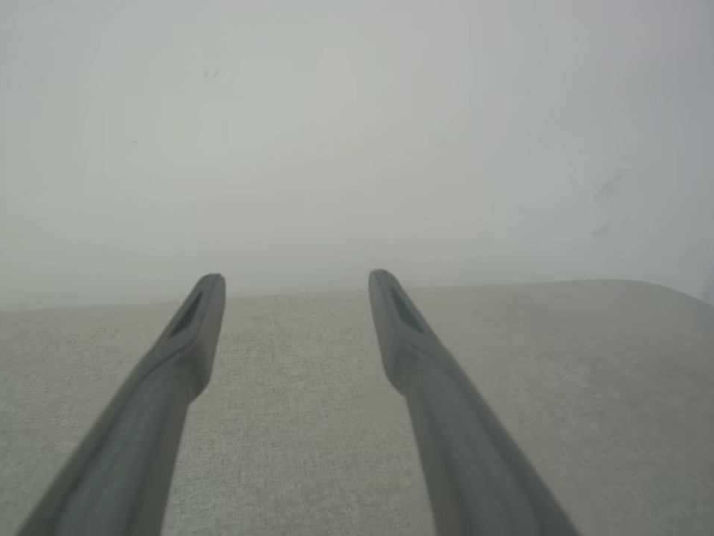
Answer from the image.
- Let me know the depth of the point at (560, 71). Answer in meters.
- Roughly 0.607 m from the viewpoint.
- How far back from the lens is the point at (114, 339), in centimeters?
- Depth: 32.5 cm.
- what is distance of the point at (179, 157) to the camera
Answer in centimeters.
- Approximately 48.0 cm.
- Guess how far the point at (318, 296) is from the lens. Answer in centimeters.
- Roughly 44.1 cm from the viewpoint.
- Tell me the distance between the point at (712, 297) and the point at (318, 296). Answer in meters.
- Best guess: 1.096 m.
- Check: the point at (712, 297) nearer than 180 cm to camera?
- Yes
